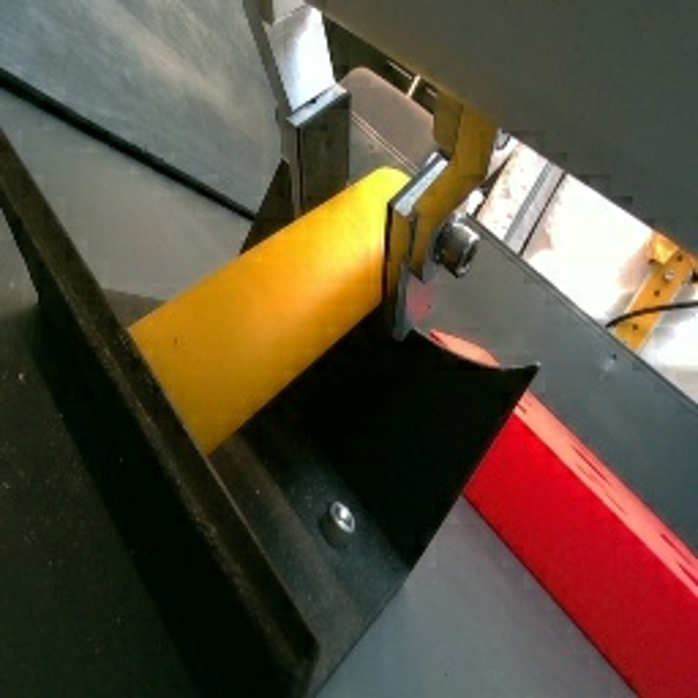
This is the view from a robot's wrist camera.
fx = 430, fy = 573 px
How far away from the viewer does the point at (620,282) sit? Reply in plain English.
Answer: About 0.568 m.
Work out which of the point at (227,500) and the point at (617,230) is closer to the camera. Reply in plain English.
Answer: The point at (227,500) is closest.
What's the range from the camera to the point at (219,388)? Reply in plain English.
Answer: That's 0.104 m.
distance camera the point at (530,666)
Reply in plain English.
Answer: Looks like 0.172 m.
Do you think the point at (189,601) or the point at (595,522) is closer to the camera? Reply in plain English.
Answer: The point at (189,601) is nearer the lens.
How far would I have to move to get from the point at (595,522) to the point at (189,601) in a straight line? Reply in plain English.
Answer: My estimate is 0.223 m.
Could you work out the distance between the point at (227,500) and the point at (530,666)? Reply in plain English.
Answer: approx 0.165 m
